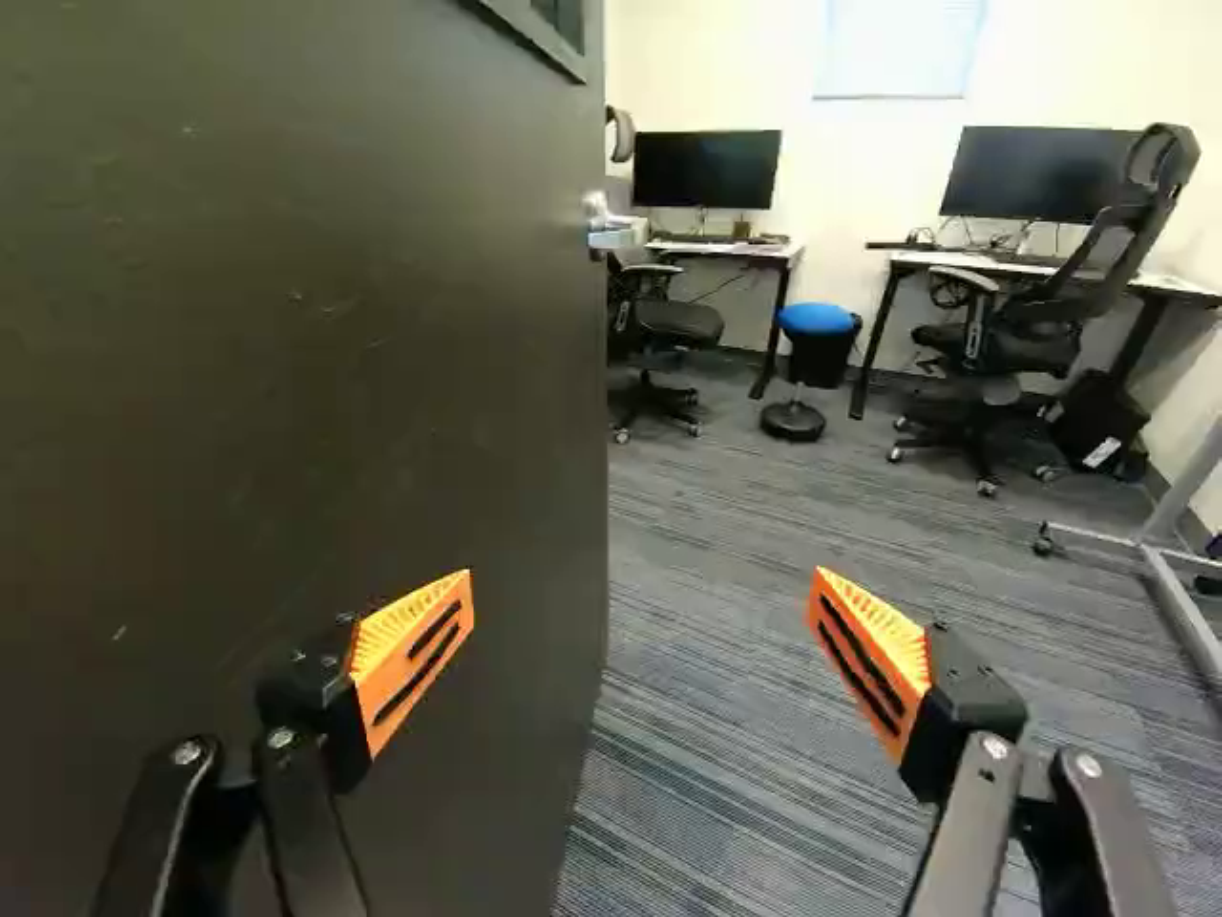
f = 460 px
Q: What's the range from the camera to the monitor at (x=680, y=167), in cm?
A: Approximately 250 cm
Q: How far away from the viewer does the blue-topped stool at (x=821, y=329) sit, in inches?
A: Approximately 75 in
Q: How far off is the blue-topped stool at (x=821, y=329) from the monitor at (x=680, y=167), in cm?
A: Approximately 135 cm
